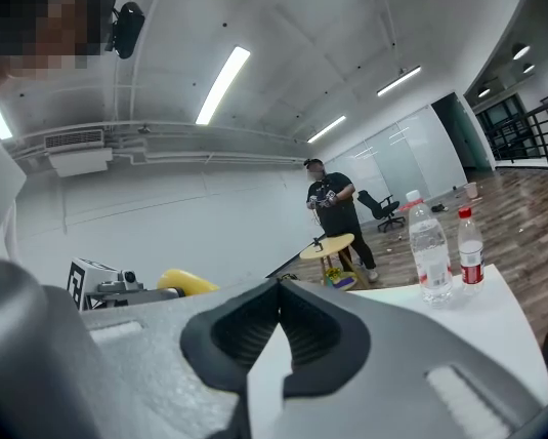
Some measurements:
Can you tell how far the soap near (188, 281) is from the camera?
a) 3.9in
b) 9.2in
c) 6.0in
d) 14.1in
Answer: c
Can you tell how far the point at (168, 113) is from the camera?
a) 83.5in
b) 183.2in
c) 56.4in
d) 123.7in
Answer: a
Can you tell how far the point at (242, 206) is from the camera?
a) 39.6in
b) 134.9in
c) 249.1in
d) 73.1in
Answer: b
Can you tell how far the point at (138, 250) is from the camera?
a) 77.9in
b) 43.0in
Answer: a
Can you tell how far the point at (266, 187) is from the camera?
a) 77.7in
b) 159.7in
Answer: b
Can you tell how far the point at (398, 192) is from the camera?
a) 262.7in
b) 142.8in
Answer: b
